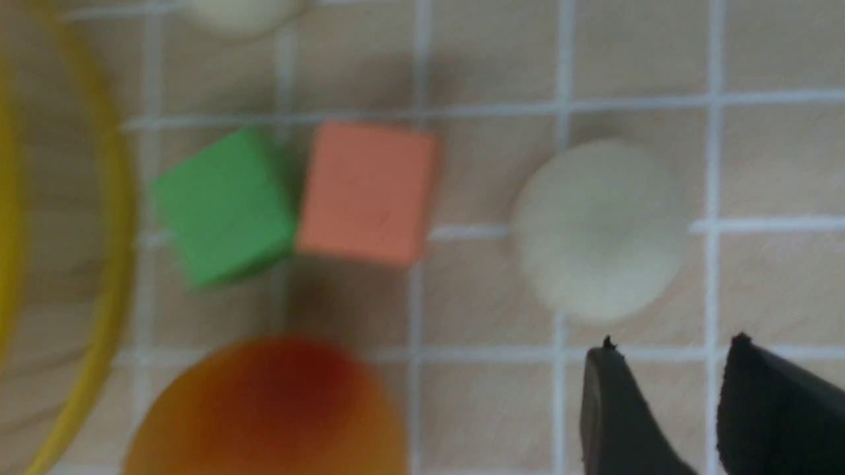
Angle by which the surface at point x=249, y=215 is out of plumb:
86°
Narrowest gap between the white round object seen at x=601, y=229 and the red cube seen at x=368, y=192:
26 mm
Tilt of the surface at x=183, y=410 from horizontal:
50°
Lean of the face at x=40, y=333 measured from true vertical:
2°
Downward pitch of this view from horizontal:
82°
